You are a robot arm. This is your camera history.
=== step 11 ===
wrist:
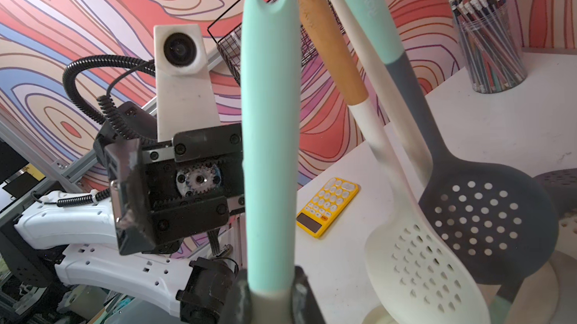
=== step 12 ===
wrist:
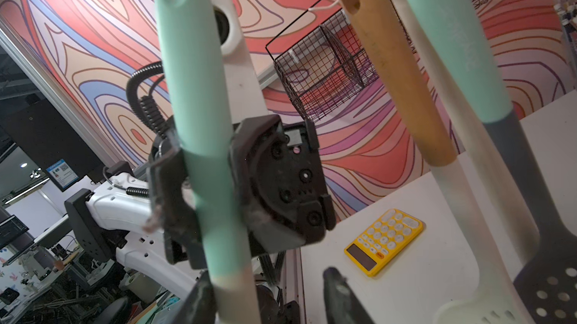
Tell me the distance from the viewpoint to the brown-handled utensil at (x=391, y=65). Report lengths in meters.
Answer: 0.137
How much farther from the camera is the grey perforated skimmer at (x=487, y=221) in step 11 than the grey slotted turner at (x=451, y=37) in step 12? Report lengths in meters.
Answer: 0.115
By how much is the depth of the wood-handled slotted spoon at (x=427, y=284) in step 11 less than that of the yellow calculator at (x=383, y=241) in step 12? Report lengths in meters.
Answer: 0.251
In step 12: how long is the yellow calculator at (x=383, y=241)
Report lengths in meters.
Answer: 0.140
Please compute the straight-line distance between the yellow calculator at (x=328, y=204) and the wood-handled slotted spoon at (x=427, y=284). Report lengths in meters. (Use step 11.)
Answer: 0.307
